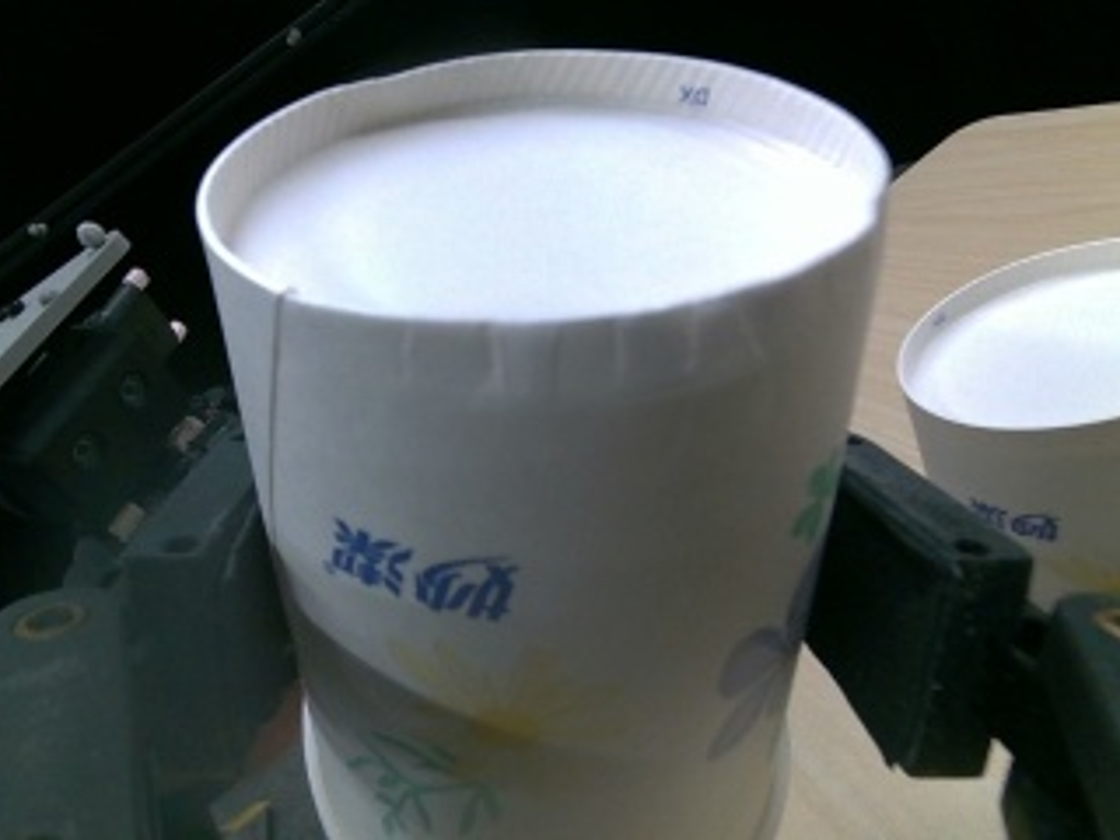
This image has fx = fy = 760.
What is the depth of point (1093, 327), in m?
0.13
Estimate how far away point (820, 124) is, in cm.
7.3
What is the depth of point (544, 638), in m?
0.07
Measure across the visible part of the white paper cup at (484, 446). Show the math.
True size ≈ 5.3 cm
Edges: (250, 446), (845, 446)
Size in the image = 845 - 250 = 595 px
